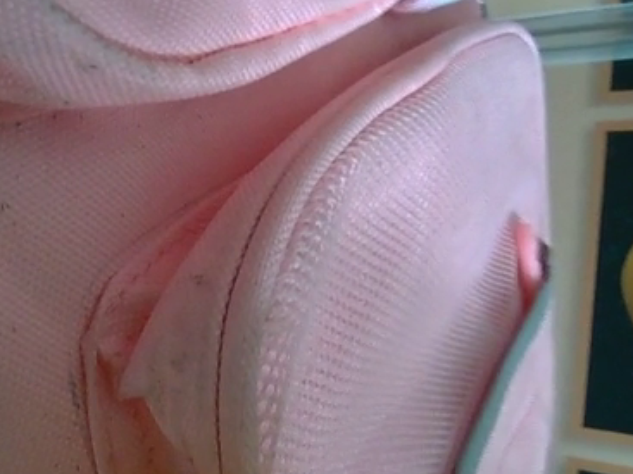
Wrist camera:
Operator: Could you check if the spot at (626,423) is closer to the camera than 100 cm?
Robot: Yes.
Operator: Find the distance between the spot at (88,402) and the spot at (26,187).
Robot: The distance separating the spot at (88,402) and the spot at (26,187) is roughly 3 cm.
Operator: Length of the straight line joining the spot at (244,397) and the spot at (626,423)?
Robot: The real-world distance between the spot at (244,397) and the spot at (626,423) is approximately 71 cm.
Operator: Taking 20 cm as the threshold, is the spot at (121,123) beyond it from the camera?
Robot: No.
